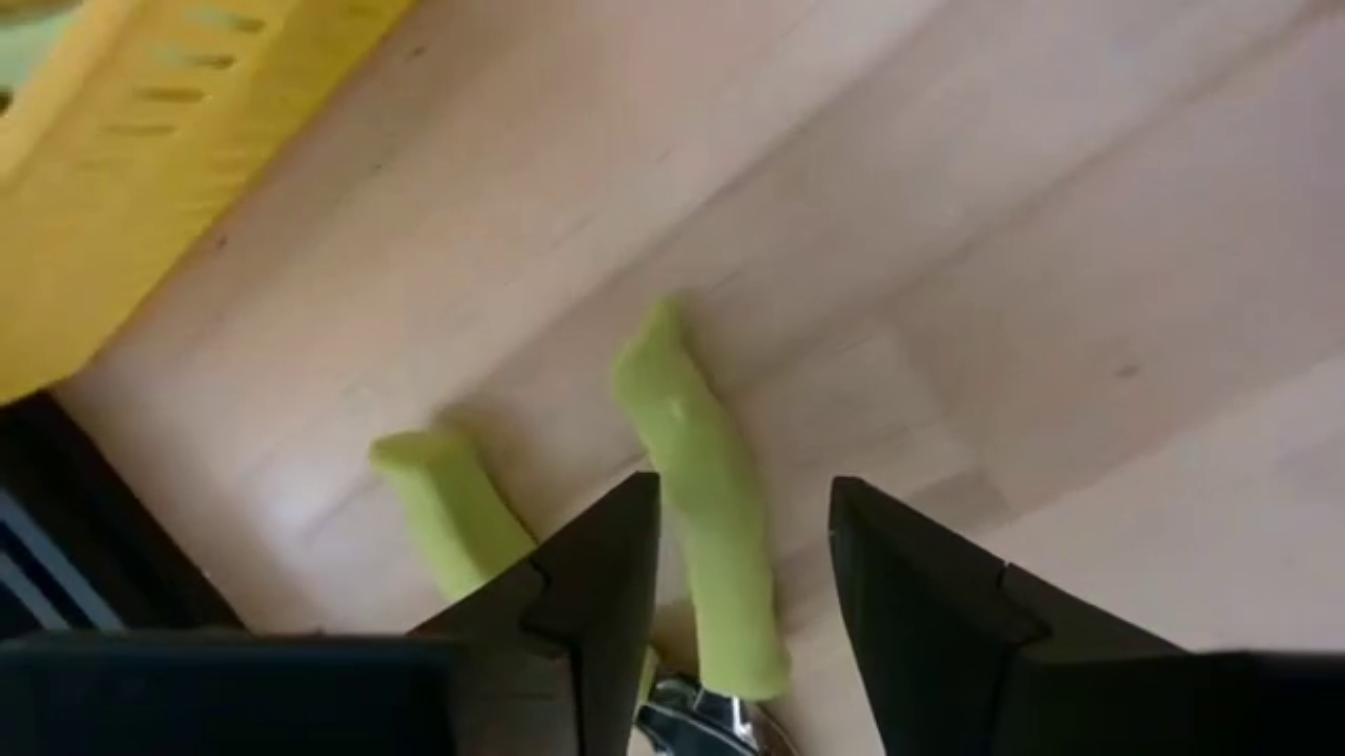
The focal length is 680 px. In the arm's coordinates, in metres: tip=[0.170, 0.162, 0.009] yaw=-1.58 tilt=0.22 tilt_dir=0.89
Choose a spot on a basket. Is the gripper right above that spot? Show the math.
Basket: at (175, 87)
Spot straight below the gripper: (750, 466)
Offset right in the image ≈ -0.080 m
Offset up in the image ≈ 0.063 m
Image right, in the arm's axes = (cos(yaw), sin(yaw)) = (cos(-1.58), sin(-1.58)) = (-0.009, -1.000)
Image up, in the arm's axes = (-sin(yaw), cos(yaw)) = (1.000, -0.009)
Move = offset right × image right + offset up × image up = -0.080 × (-0.009, -1.000) + 0.063 × (1.000, -0.009) = (0.064, 0.079) m
New position = tip + move = (0.170, 0.162) + (0.064, 0.079) = (0.234, 0.241) m
Distance to move = √(0.064² + 0.079²) = 0.102 m
Lined up (within 0.02 m)? 0.102 ≥ 0.02, so no
